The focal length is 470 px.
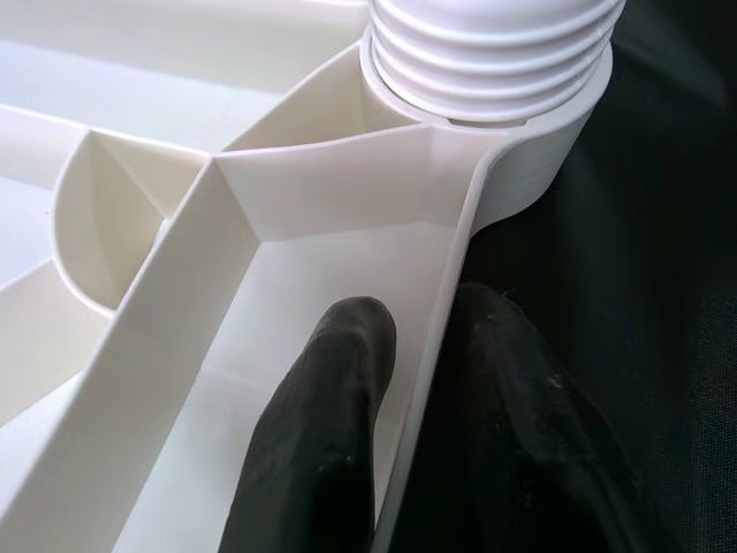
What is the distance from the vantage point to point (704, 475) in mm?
97

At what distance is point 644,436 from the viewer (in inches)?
4.05

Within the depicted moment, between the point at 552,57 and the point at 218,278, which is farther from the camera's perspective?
the point at 218,278

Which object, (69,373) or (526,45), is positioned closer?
(526,45)

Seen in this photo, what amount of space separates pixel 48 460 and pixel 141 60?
0.535 ft

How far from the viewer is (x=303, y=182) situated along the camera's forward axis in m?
0.122

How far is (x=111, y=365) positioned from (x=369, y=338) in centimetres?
5.9

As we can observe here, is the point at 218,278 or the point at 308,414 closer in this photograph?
the point at 308,414

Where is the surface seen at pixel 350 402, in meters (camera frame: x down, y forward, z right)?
(0.017, 0.062, -0.003)

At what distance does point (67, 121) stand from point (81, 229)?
0.124 feet

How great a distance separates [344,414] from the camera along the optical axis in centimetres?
6.0

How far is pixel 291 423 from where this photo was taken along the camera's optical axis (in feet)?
0.199

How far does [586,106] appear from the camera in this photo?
4.06 inches

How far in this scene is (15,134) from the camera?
5.77 inches

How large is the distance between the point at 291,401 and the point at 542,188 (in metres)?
0.092

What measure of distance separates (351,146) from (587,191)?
7.6cm

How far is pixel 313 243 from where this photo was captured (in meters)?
0.145

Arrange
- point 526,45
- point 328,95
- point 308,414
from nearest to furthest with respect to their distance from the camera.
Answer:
point 308,414 → point 526,45 → point 328,95

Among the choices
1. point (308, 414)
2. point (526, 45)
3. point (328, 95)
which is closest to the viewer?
point (308, 414)

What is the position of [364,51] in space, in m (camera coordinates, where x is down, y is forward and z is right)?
(-0.055, 0.115, -0.002)

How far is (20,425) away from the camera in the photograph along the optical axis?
0.127m

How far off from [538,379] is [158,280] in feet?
0.283

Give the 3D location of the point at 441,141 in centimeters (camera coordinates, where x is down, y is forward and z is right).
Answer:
(-3.1, 10.6, 1.6)
